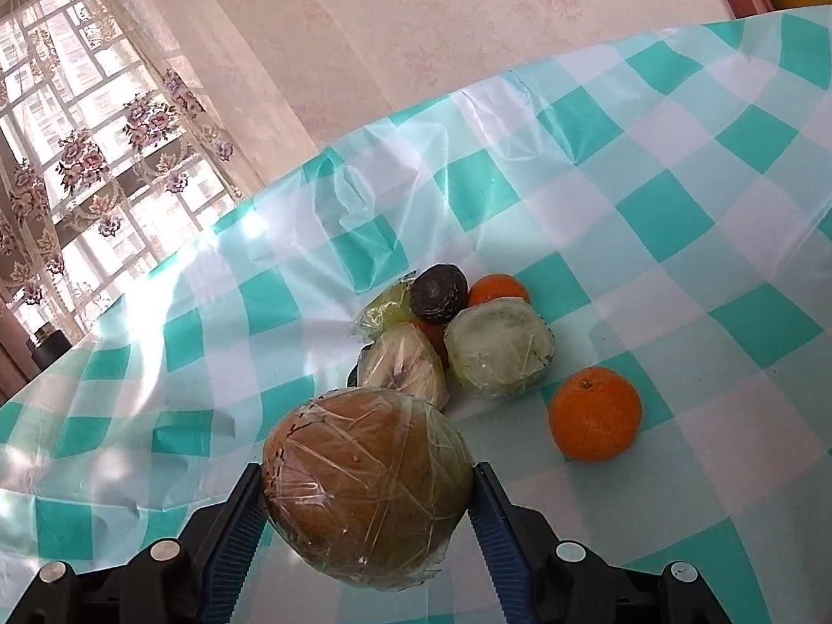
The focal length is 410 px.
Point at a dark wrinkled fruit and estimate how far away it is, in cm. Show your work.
Position in the image: (441, 289)
Edge pixels: (414, 315), (463, 274)
Size in pixels = sqrt((463 - 414)**2 + (315 - 274)**2) = 64 px
Actual size ~ 4.0 cm
Depth = focal length * actual size / size in pixels = 410 * 4.0 / 64 = 25.6 cm
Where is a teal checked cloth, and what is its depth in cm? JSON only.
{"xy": [686, 194], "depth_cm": 19.4}
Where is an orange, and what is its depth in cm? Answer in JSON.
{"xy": [595, 411], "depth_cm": 14.0}
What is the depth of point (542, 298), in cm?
25.6
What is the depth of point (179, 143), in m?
0.926
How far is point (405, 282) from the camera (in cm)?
27.0
